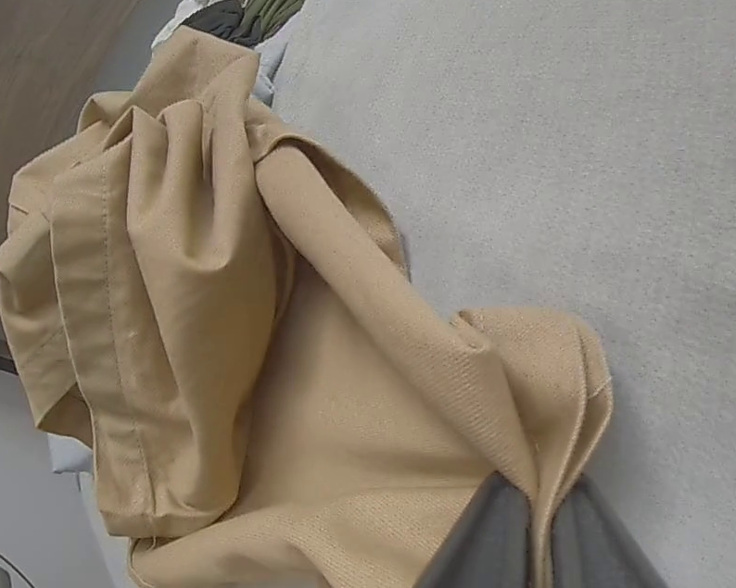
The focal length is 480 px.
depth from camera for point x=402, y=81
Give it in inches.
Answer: 7.9 inches
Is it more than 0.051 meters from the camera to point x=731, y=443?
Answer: yes
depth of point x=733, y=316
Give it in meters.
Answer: 0.078 meters
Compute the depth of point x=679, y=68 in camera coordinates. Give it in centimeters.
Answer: 9.8 centimeters
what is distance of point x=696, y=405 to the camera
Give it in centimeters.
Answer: 8.1 centimeters
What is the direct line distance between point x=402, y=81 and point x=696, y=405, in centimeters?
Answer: 17.5 centimeters
